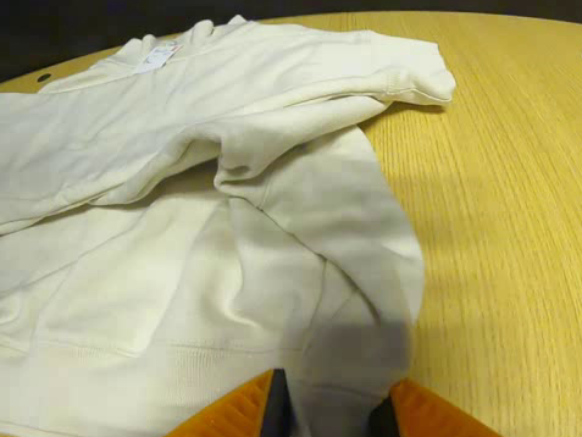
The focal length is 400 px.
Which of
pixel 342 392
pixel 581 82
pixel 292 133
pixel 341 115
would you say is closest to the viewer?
pixel 342 392

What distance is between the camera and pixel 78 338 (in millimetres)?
164

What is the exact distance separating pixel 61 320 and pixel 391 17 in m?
0.47

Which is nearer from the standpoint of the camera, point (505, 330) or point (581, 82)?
point (505, 330)

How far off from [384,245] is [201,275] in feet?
0.29

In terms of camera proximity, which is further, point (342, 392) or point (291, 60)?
point (291, 60)

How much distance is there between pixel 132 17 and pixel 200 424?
53.4 centimetres

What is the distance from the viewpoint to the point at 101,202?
0.24 metres

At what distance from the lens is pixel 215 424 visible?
105mm

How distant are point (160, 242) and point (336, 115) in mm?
128

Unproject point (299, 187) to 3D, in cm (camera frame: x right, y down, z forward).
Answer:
(0.4, -1.9, 20.7)

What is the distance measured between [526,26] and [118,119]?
0.48 m

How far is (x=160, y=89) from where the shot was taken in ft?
1.08

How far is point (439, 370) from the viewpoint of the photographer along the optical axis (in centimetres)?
14.3

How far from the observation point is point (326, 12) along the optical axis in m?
0.43

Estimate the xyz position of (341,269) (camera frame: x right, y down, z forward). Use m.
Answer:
(0.022, 0.026, 0.173)

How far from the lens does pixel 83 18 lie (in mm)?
422

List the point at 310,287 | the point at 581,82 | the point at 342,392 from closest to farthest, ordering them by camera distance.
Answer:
the point at 342,392
the point at 310,287
the point at 581,82

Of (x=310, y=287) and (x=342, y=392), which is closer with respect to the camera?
(x=342, y=392)

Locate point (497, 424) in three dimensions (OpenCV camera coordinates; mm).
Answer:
(80, 94, 120)

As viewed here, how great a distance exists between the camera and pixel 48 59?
0.49m

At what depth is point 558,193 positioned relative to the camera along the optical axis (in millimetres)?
192

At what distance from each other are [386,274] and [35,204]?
246mm
